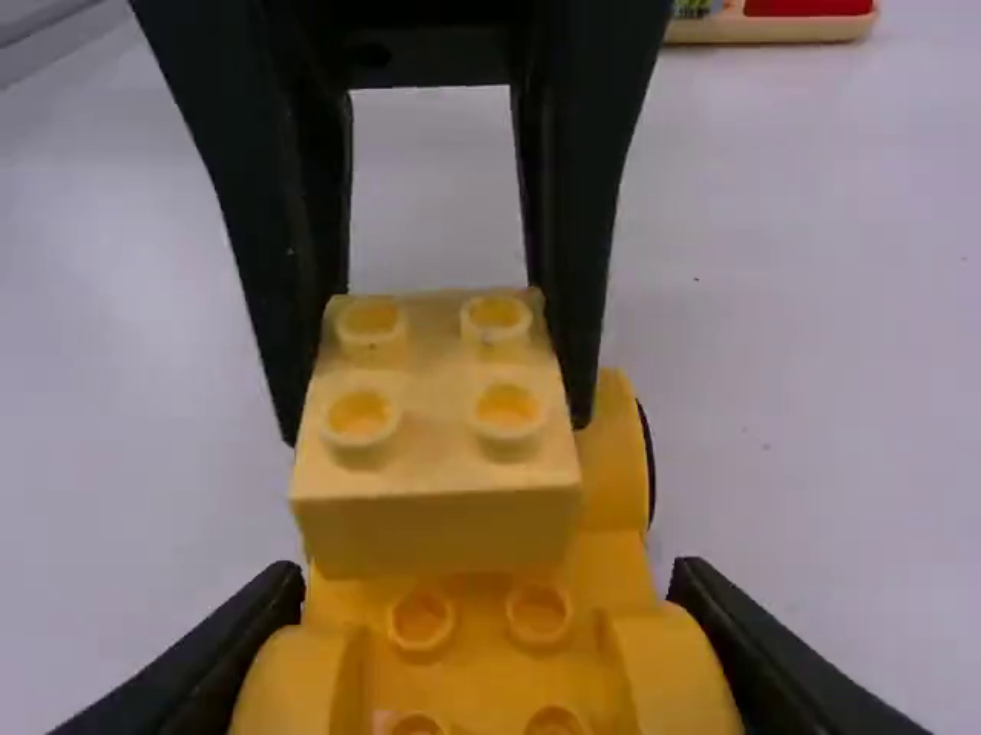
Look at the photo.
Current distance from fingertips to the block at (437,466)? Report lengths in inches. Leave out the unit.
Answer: 1.4
